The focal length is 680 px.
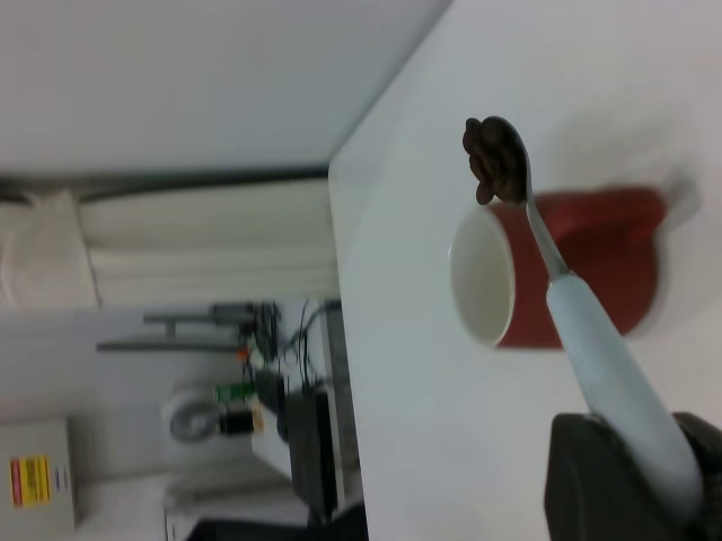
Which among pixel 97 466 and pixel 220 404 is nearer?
pixel 220 404

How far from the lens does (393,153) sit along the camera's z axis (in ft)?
2.339

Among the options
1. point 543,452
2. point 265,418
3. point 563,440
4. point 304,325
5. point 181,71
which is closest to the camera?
point 563,440

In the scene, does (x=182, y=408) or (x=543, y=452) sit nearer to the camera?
(x=543, y=452)

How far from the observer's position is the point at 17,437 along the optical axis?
2.633 meters

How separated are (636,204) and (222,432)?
2241 millimetres

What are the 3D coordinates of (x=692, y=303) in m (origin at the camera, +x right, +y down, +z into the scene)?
(0.166, 0.013, 0.341)

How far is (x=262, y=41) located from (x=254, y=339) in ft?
5.319

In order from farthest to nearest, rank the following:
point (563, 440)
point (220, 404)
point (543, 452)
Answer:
point (220, 404), point (543, 452), point (563, 440)

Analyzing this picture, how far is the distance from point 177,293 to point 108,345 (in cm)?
196.2

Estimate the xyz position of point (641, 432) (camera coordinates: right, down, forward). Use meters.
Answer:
(0.046, 0.025, 0.112)

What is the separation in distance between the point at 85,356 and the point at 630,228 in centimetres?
267.3

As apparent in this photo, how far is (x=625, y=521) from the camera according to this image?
89 millimetres

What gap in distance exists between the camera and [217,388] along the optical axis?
2.417 metres

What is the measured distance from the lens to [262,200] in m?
0.925

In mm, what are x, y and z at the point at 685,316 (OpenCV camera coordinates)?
(165, 20, 346)

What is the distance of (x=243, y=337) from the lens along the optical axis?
2.232 metres

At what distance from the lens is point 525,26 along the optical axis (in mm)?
464

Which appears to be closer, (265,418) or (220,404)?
(265,418)

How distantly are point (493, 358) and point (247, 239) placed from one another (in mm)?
459

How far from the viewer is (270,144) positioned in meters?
0.850

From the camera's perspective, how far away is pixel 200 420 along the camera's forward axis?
8.823 feet

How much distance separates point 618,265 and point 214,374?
260.7cm
